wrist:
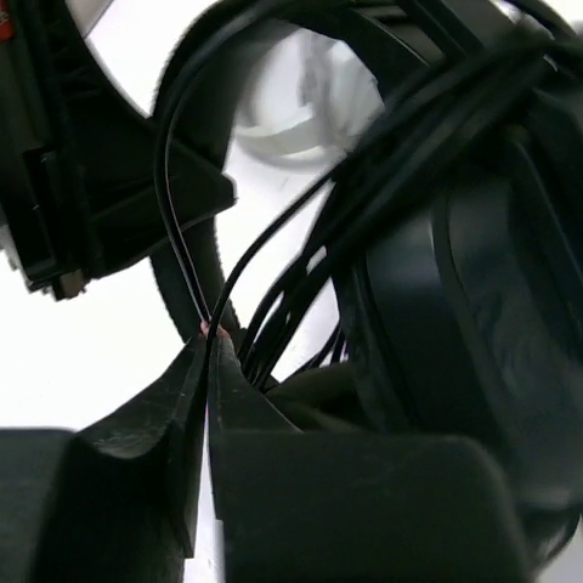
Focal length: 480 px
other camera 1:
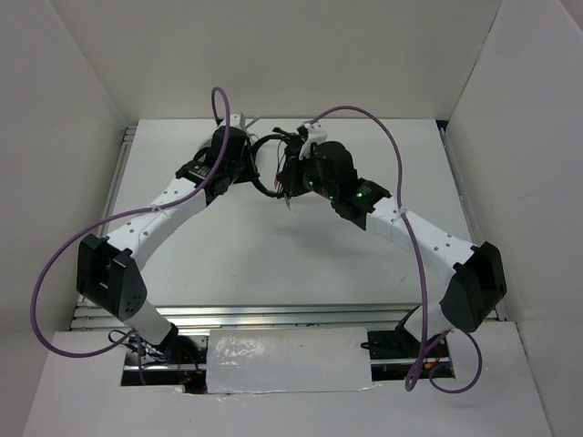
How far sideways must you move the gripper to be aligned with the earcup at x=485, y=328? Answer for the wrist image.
6.4 cm right
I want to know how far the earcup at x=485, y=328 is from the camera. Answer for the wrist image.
10.7 cm
